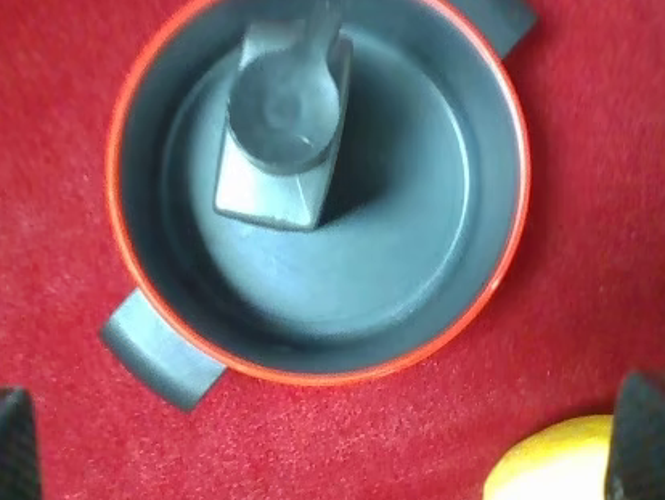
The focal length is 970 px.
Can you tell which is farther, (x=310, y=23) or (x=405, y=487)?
(x=405, y=487)

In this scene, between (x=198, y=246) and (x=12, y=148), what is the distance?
0.090 m

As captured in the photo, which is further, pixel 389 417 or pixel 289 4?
pixel 389 417

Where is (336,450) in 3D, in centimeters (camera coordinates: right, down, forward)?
(0.1, 8.3, 41.2)

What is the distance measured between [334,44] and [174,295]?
5.07 inches

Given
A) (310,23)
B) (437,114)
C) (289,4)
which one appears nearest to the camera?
(310,23)

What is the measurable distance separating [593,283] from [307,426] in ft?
0.434

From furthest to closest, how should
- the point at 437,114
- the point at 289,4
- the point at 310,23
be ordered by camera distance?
the point at 437,114 → the point at 289,4 → the point at 310,23

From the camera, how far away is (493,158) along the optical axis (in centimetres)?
36.8

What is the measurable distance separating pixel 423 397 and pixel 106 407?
0.433ft

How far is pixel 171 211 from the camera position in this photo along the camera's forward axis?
399 millimetres

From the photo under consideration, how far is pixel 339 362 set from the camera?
36.2 centimetres

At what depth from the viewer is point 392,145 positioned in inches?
15.87

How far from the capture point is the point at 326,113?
266 millimetres

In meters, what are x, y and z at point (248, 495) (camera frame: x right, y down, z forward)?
(-0.035, 0.102, 0.412)

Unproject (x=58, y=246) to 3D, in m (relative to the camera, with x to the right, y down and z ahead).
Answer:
(-0.115, -0.001, 0.408)

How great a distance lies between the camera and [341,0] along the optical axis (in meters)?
0.366

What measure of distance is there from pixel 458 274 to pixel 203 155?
0.377ft

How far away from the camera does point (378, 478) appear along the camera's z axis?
41.3 centimetres

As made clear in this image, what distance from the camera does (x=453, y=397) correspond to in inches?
16.24

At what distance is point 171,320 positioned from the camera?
0.338 metres

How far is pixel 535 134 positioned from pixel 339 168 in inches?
3.28

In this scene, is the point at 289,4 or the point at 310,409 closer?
the point at 289,4
